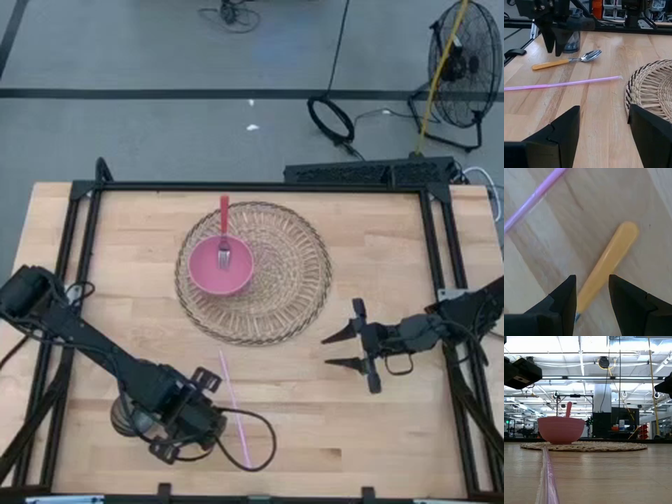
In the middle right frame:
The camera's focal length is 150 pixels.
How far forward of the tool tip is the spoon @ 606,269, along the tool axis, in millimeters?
31 mm along the approach axis.
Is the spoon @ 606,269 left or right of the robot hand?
From what I can see, right.
